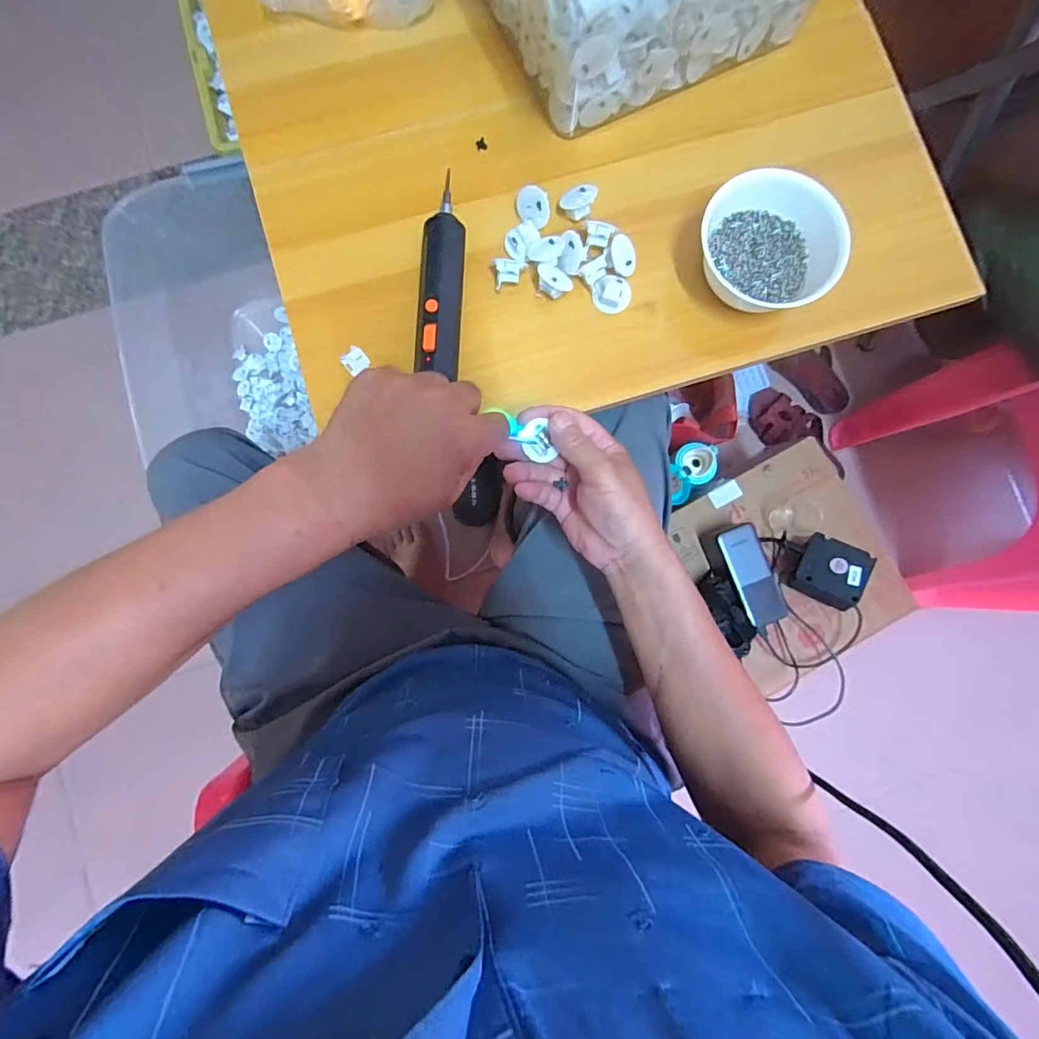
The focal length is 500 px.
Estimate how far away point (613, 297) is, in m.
0.419
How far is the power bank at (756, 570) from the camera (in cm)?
64.1
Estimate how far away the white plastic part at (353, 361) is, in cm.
42.5
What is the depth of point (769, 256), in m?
0.389
